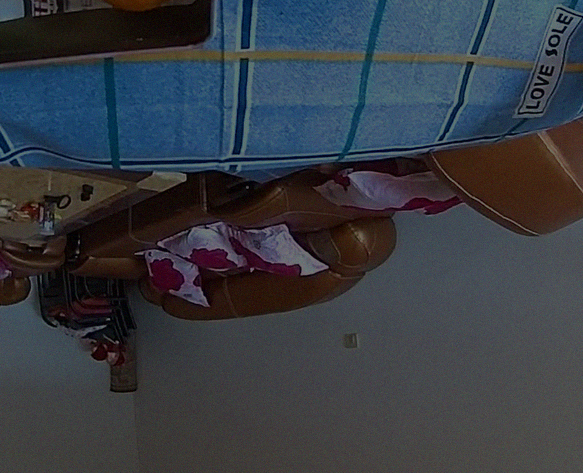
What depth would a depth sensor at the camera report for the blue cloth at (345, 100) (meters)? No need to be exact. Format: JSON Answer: {"value_m": 0.3}
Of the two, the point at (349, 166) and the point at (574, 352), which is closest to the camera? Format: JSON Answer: {"value": "point at (349, 166)"}
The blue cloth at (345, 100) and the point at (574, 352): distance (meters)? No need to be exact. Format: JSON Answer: {"value_m": 2.2}
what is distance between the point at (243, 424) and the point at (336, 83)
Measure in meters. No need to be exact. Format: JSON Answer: {"value_m": 3.4}
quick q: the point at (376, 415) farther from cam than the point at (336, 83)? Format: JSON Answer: {"value": true}
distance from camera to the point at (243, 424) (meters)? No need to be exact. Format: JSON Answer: {"value_m": 3.3}
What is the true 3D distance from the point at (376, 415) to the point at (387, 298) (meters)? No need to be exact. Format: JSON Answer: {"value_m": 0.7}
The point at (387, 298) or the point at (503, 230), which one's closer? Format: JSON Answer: {"value": "point at (503, 230)"}
